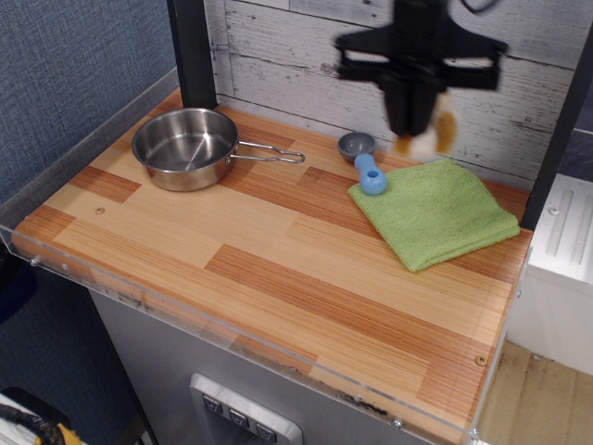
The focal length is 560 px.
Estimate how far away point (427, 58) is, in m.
0.335
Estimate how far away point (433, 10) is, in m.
0.310
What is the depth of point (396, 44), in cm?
33.4
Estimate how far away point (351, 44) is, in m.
0.351
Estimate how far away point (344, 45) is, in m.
0.352
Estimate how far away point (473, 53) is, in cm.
33.0
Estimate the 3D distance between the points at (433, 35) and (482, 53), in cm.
3.2
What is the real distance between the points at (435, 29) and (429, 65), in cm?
3.9
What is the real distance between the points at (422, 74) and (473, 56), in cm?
3.5
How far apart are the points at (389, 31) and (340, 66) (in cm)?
3.8
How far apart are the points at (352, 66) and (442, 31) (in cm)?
6.3
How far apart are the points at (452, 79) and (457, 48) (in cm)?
2.1
